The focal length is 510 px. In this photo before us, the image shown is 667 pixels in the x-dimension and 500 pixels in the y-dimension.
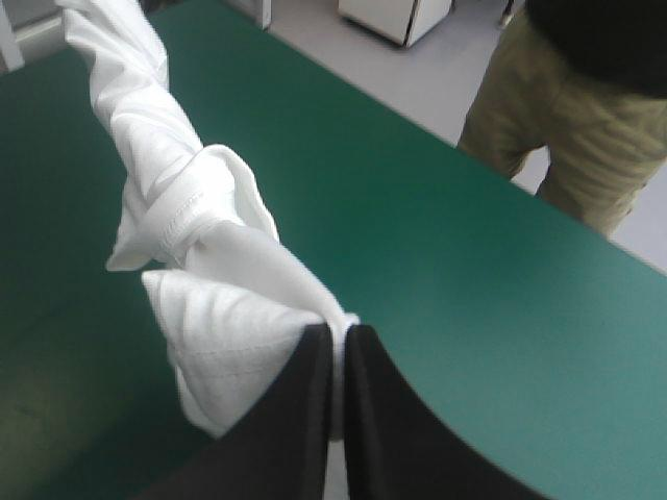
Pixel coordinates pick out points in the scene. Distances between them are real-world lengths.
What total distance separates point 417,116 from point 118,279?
177.3cm

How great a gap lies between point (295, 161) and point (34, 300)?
37.6 centimetres

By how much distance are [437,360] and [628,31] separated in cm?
56.9

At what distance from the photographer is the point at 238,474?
0.064 metres

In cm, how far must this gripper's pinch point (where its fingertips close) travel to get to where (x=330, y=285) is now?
51.3

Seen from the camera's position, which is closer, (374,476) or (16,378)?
(374,476)

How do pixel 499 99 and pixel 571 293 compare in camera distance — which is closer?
pixel 571 293

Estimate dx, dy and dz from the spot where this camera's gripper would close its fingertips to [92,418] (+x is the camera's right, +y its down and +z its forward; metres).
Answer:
(-0.235, 0.155, 0.382)

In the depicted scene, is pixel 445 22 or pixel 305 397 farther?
pixel 445 22

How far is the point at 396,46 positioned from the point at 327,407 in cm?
259.9

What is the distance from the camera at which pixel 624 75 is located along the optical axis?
80.4cm

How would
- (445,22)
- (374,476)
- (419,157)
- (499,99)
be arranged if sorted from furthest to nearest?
(445,22) > (499,99) > (419,157) > (374,476)

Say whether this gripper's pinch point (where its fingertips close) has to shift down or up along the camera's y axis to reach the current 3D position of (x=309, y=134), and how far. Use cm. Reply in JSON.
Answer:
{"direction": "up", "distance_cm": 17.3}

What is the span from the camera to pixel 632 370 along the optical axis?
61.6 centimetres

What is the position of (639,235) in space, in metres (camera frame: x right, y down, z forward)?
(1.094, 0.038, 1.854)

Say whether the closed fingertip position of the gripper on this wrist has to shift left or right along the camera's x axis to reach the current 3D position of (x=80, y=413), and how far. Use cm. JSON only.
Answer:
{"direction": "left", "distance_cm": 24.7}

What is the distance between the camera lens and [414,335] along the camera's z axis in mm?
606

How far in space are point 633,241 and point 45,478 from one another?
190.2cm

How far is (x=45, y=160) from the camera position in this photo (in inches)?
27.64

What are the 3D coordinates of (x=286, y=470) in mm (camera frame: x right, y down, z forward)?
(-6, 31, 65)

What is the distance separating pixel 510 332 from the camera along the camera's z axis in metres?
0.627

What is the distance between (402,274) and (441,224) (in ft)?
0.359

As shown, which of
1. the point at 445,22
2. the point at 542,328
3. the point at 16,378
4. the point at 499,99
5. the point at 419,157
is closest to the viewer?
the point at 16,378

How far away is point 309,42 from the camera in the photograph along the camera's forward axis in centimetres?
243.5

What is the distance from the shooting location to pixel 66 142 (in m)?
0.728

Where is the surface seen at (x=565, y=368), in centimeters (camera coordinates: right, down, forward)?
(27.2, 16.7, 60.6)

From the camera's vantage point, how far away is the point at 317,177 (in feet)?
2.451
